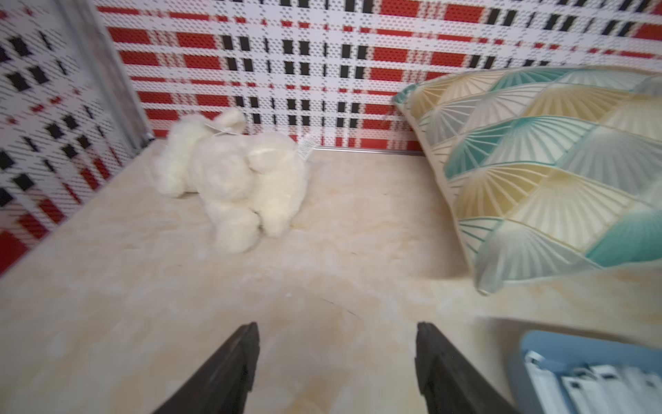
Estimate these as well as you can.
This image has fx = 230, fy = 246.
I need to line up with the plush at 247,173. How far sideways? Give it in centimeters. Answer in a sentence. In the left-right direction, the plush at 247,173 is displaced from the claw by 9.8 centimeters to the left.
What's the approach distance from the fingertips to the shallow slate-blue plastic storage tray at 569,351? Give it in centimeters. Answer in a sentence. The shallow slate-blue plastic storage tray at 569,351 lies ahead of the gripper tips, along the gripper axis, by 7.9 centimeters.
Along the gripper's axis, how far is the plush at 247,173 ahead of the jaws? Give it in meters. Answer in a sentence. The approach-axis offset between the TCP and the plush at 247,173 is 0.185 meters.
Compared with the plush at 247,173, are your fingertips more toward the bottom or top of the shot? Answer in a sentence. The fingertips are closer to the bottom edge than the plush at 247,173.
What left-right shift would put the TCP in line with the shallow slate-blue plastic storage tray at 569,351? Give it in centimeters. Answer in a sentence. The side-to-side move that centers the gripper on the shallow slate-blue plastic storage tray at 569,351 is 22.9 centimeters to the right.
